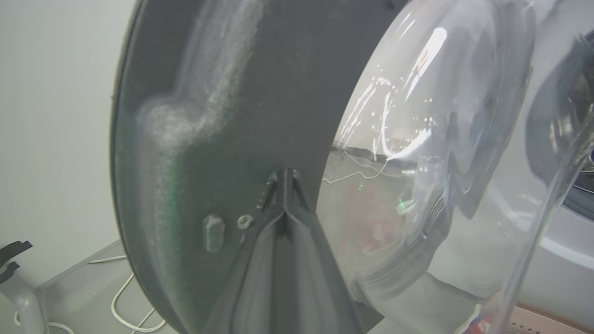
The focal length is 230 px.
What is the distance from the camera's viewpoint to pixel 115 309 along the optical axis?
57.2 centimetres

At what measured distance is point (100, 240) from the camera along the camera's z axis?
2.116 ft

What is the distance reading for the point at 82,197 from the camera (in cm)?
56.8

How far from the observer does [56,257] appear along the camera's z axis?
0.552 m

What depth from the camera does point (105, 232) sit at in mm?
651

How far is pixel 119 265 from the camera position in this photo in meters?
0.703

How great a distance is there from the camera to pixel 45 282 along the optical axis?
1.805ft

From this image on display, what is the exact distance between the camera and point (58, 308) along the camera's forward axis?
55.6 cm
